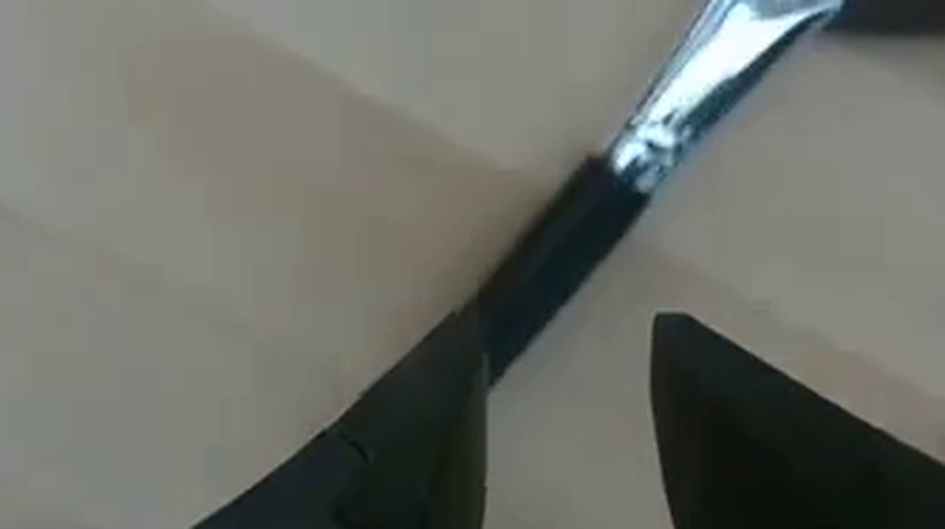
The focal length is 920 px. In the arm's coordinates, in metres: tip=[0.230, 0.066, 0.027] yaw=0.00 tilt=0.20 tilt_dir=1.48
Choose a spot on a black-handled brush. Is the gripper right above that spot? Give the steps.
Black-handled brush: at (722, 55)
Going straight down, the gripper lands at: (541, 257)
Offset right in the picture ≈ 0.029 m
Offset up in the picture ≈ 0.032 m
Picture right, in the arm's axes = (cos(yaw), sin(yaw)) = (cos(0.00), sin(0.00)) = (1.000, 0.000)
Picture up, in the arm's axes = (-sin(yaw), cos(yaw)) = (0.000, 1.000)
Move = offset right × picture right + offset up × picture up = 0.029 × (1.000, 0.000) + 0.032 × (0.000, 1.000) = (0.029, 0.032) m
Goal = tip + move = (0.230, 0.066) + (0.029, 0.032) = (0.259, 0.098) m
Distance to move = √(0.029² + 0.032²) = 0.043 m
Lined up (within 0.02 m)? 0.043 ≥ 0.02, so no
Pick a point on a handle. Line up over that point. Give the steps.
Handle: at (536, 250)
Going straight down, the gripper lands at: (541, 257)
Offset right in the picture ≈ -0.001 m
Offset up in the picture ≈ 0.001 m
Picture right, in the arm's axes = (cos(yaw), sin(yaw)) = (cos(0.00), sin(0.00)) = (1.000, 0.000)
Picture up, in the arm's axes = (-sin(yaw), cos(yaw)) = (0.000, 1.000)
Move = offset right × picture right + offset up × picture up = -0.001 × (1.000, 0.000) + 0.001 × (0.000, 1.000) = (-0.001, 0.001) m
Goal = tip + move = (0.230, 0.066) + (-0.001, 0.001) = (0.229, 0.067) m
Distance to move = √((-0.001)² + 0.001²) = 0.001 m
Lined up already (within 0.02 m)? 0.001 < 0.02, so yes
